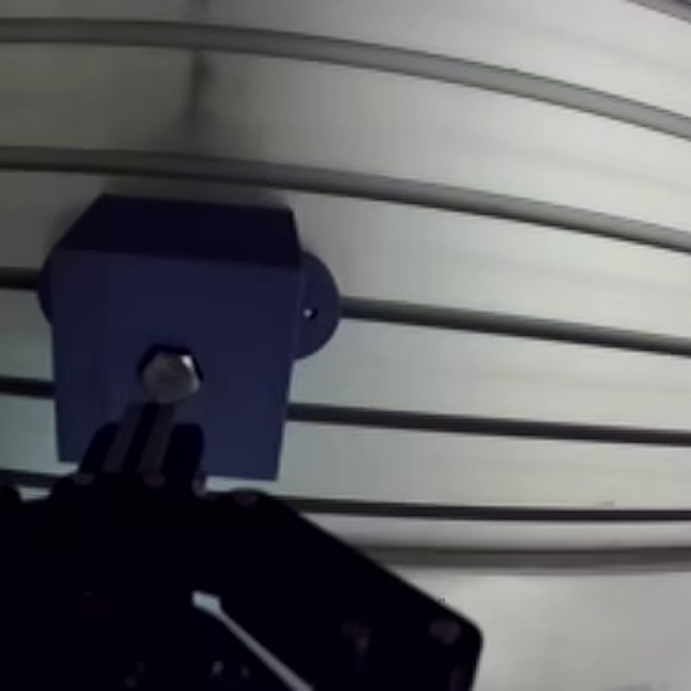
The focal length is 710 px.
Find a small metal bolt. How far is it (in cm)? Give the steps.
Location: (169, 370)
Edges: (142, 376), (199, 376)
Span in pixels = 199 - 142 = 57 px
Physical span ≈ 1.7 cm
Depth = focal length * physical span / span in pixels = 710 * 1.7 / 57 = 21.2 cm
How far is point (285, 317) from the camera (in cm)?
20.8
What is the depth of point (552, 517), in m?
0.341
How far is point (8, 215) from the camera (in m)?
0.260
